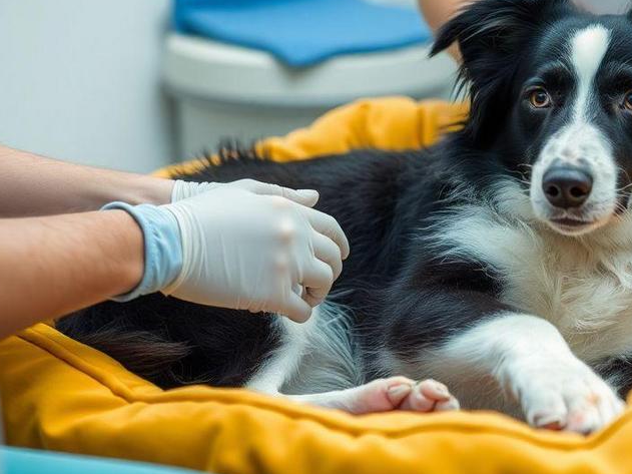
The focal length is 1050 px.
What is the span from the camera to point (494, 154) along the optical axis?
194cm

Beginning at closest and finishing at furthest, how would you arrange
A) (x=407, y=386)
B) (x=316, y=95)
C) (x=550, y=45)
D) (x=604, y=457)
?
(x=604, y=457) < (x=407, y=386) < (x=550, y=45) < (x=316, y=95)

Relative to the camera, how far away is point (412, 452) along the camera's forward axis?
3.93 feet

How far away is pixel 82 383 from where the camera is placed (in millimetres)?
1536

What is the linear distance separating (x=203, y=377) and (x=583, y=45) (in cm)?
88

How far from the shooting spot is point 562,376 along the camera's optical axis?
140 cm

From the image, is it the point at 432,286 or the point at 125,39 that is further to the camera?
the point at 125,39

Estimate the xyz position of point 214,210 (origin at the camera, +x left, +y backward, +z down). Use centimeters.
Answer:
(14, -152, -4)

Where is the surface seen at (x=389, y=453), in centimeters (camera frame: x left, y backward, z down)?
(-8, -120, 25)

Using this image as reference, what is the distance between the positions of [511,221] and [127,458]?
33.1 inches

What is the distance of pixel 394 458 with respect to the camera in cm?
119

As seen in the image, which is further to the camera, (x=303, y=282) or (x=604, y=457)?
(x=303, y=282)

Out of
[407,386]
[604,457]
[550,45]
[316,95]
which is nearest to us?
[604,457]

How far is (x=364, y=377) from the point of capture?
196cm

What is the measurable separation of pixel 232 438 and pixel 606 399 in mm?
488

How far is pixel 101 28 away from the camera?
3.77m

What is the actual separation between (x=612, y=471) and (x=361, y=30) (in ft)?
8.65

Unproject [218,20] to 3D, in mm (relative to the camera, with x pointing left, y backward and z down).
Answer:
(339, -3721, -760)

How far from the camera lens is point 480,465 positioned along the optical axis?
1.17 metres

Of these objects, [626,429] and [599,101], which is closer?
[626,429]

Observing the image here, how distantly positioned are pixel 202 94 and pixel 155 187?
180 cm

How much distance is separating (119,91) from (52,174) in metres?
2.14

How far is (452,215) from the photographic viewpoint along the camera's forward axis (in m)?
1.94
